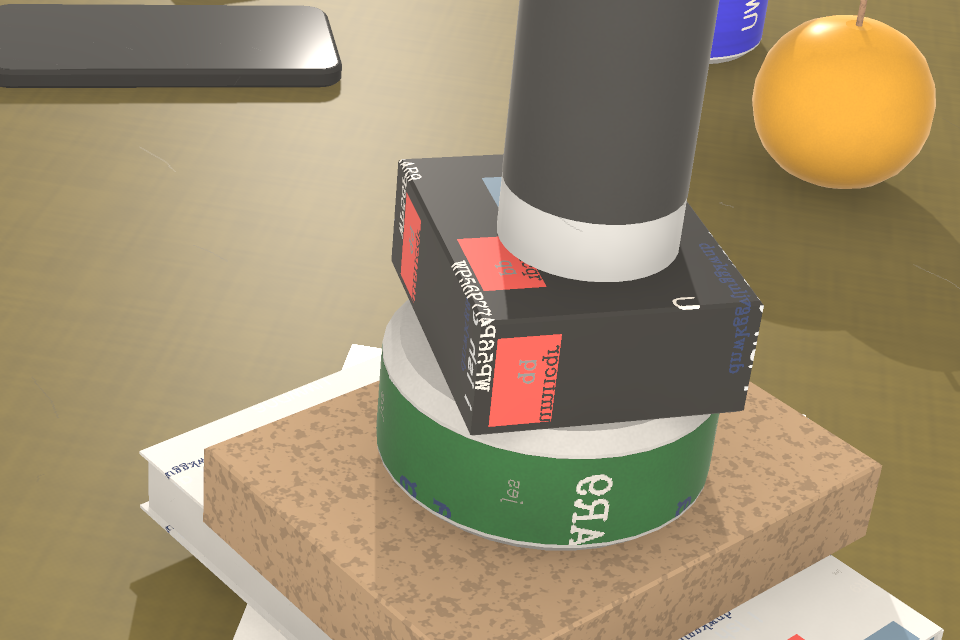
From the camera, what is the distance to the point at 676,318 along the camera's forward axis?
0.43 m

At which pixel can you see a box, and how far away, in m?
(560,327), 0.422 m

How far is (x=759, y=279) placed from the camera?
26.95 inches

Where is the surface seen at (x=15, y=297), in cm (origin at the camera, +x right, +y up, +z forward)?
(-15.4, 0.7, 63.2)

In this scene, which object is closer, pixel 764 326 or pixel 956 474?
pixel 956 474

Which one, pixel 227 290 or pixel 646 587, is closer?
pixel 646 587

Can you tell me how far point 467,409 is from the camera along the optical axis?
432 millimetres

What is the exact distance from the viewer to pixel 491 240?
447 mm

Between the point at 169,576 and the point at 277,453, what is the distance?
2.47 inches

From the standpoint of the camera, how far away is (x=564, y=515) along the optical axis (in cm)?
44.6

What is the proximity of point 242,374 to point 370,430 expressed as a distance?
12.3cm

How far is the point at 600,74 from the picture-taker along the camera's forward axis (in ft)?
1.34

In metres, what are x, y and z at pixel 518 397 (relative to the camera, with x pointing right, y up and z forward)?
(0.009, -0.017, 0.429)

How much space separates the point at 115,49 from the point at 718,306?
0.42 meters

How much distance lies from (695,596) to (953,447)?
0.17m

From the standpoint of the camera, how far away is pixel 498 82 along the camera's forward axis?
2.653 ft

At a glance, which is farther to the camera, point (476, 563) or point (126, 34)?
point (126, 34)

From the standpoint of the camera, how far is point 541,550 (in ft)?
1.50
